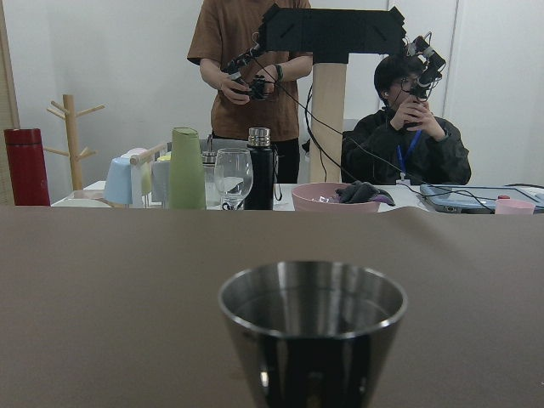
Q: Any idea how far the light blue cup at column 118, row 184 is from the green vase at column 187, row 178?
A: 17.5 cm
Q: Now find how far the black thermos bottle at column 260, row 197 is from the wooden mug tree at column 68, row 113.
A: 53.7 cm
